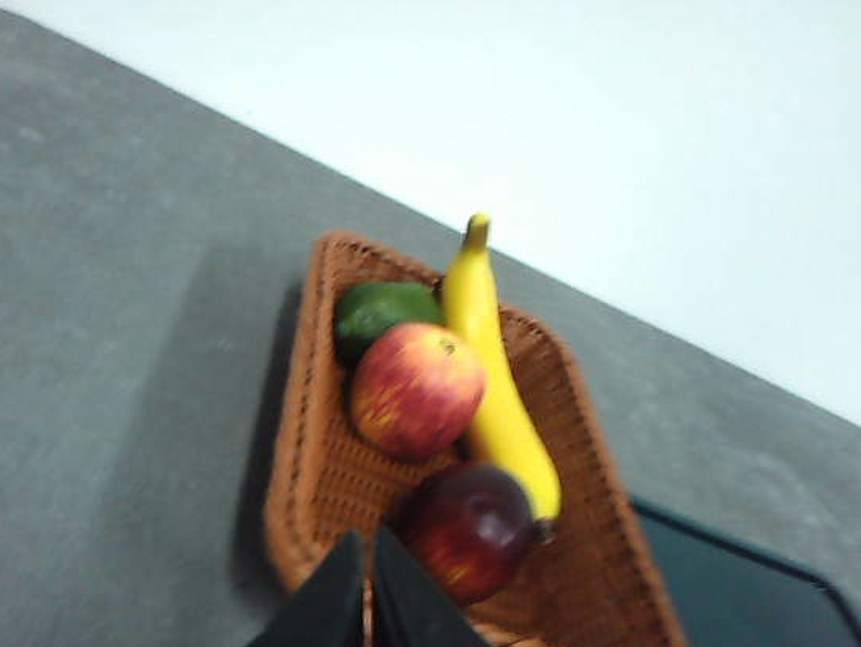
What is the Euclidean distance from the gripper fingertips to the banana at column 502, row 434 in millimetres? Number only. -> 290
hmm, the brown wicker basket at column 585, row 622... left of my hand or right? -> right
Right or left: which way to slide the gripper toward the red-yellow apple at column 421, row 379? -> right
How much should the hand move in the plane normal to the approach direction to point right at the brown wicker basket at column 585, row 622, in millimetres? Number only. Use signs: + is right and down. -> (103, 158)
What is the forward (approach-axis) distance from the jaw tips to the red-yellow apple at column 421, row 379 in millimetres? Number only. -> 236
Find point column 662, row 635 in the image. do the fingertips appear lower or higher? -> higher
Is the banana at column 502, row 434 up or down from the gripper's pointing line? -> down
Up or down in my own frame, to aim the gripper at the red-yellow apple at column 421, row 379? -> down
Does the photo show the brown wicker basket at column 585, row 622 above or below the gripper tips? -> below
